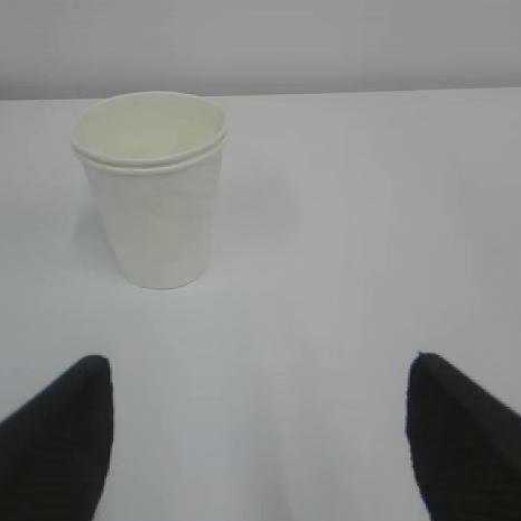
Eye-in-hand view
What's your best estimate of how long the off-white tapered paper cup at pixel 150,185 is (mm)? 100
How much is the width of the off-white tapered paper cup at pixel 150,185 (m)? 0.060
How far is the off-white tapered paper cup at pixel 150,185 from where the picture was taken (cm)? 24.7
